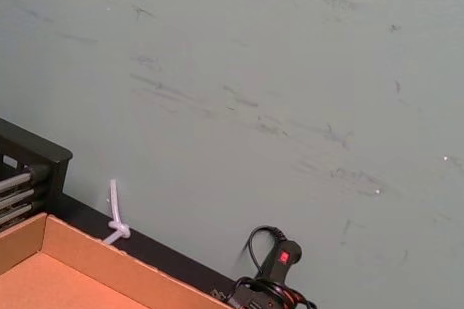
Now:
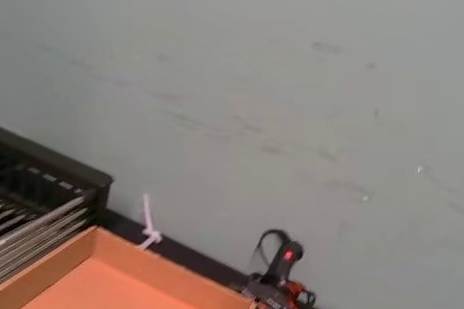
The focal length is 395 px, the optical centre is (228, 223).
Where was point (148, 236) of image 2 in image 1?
[114, 230]
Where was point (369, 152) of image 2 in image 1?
[386, 137]
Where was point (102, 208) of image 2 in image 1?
[56, 192]
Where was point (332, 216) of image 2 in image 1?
[336, 212]
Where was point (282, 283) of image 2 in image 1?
[277, 291]
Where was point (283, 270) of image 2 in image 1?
[278, 275]
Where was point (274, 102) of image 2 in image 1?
[275, 72]
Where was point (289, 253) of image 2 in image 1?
[285, 254]
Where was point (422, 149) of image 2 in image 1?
[449, 135]
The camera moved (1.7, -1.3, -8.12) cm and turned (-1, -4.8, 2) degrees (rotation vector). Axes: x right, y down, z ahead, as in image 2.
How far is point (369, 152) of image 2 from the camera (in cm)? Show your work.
In image 1: (386, 137)
Lens distortion: small
Without the rotation = (386, 137) rotated by (1, 4.8, -2) degrees = (423, 120)
Parallax in x = 423 - 369 = 54 px
Pixels from centre = 423 - 228 = 195 px
Depth = (focal length * move right - pixels from centre * move ahead) / parallax = (395 * 1.7 - 195 * (-8.12)) / 54 = (671.5 - (-1583.4)) / 54 = 2254.9 / 54 = 41.8 cm
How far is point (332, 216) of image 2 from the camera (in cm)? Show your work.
In image 1: (336, 212)
Lens distortion: small
Without the rotation = (336, 212) rotated by (1, 4.8, -2) degrees = (372, 200)
Parallax in x = 372 - 332 = 40 px
Pixels from centre = 372 - 228 = 144 px
Depth = (focal length * move right - pixels from centre * move ahead) / parallax = (395 * 1.7 - 144 * (-8.12)) / 40 = (671.5 - (-1169.28)) / 40 = 1840.78 / 40 = 46.0 cm
